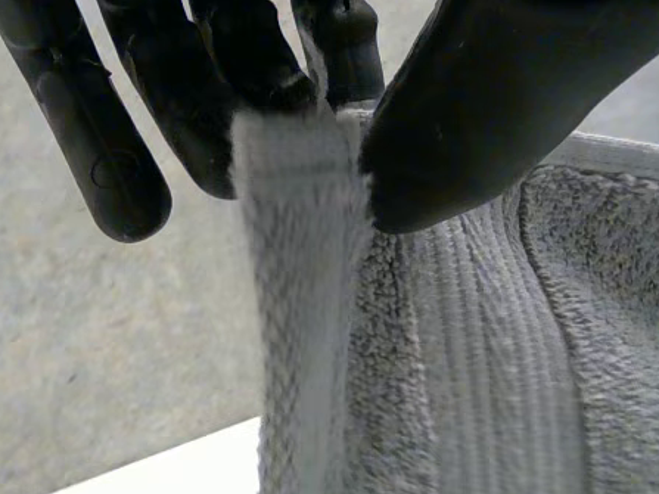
Tell me the distance from the camera to pixel (114, 322). Answer: Looks like 576 millimetres.
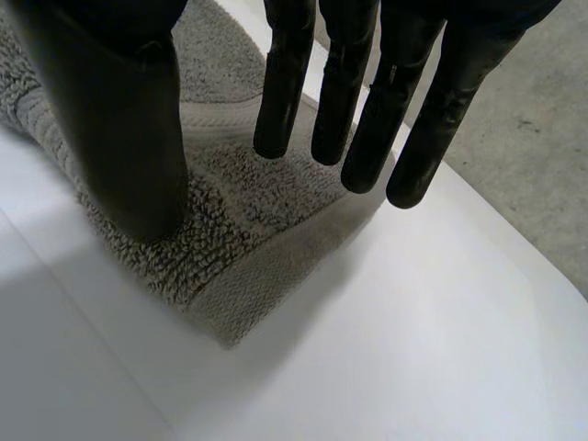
Tell me the distance from the camera to pixel (542, 289). Answer: Looks like 414 millimetres.
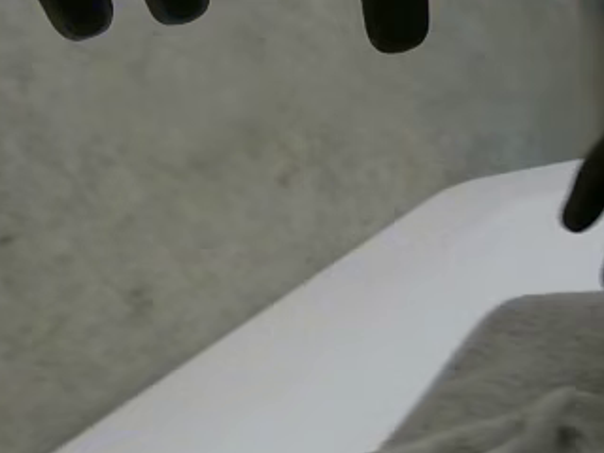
Tell me the distance from the camera to pixel (510, 14). Answer: Looks like 1070 millimetres.
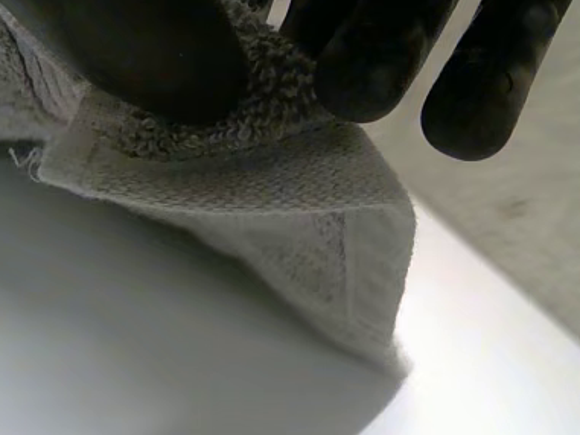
Tell me the distance from the camera to pixel (570, 146). Answer: Looks like 657 millimetres.
